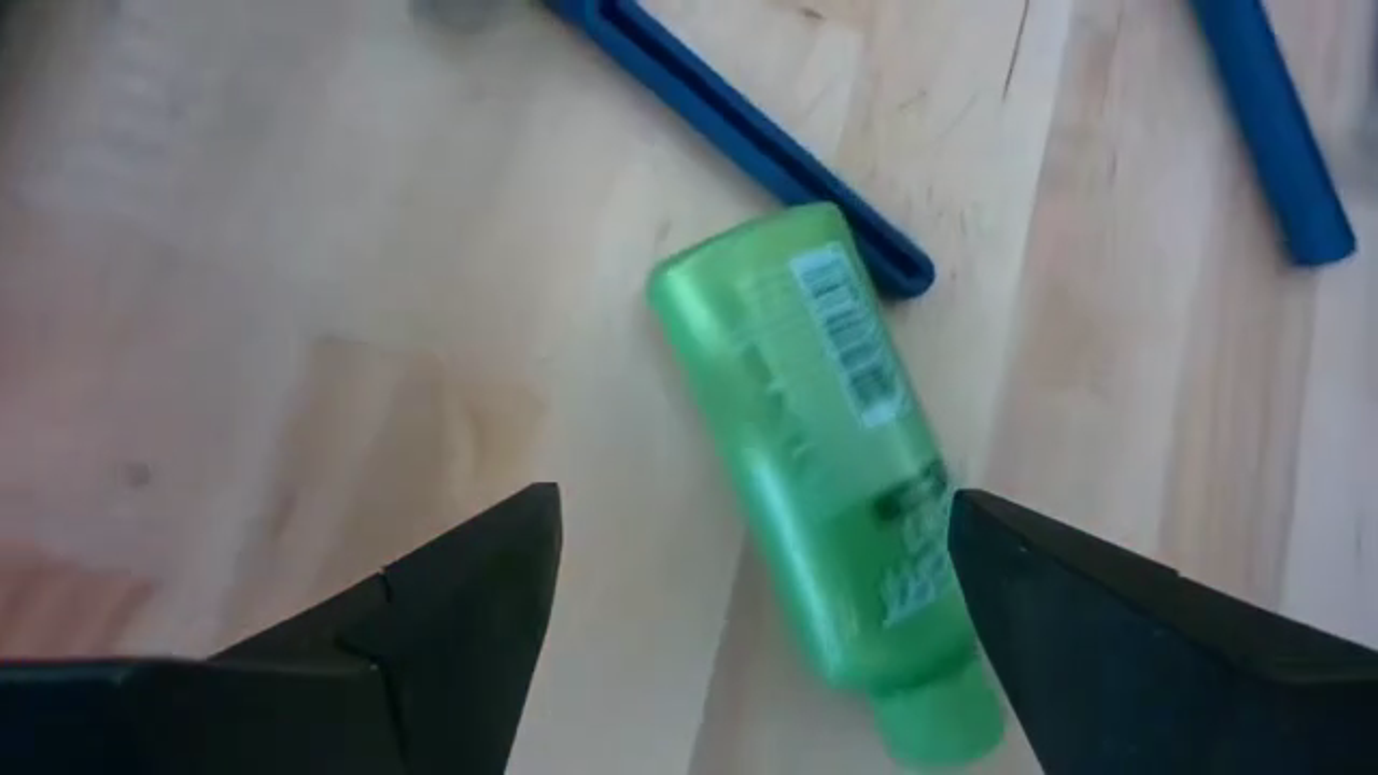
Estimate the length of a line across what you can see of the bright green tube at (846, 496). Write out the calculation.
Physical size ≈ 3.5 cm
Endpoints: (755, 535), (941, 457)
Size in pixels = √((941 − 755)² + (535 − 457)²) = 202 px
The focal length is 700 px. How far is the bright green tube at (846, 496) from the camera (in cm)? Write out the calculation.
Depth = focal length × physical size ÷ size in pixels = 700 × 3.5 ÷ 202 = 12.1 cm
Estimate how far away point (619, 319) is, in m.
0.14
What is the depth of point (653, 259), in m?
0.14
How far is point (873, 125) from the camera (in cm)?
15.3
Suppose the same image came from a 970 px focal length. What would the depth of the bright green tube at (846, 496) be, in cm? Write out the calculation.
Depth = focal length × physical size ÷ size in pixels = 970 × 3.5 ÷ 202 = 16.8 cm
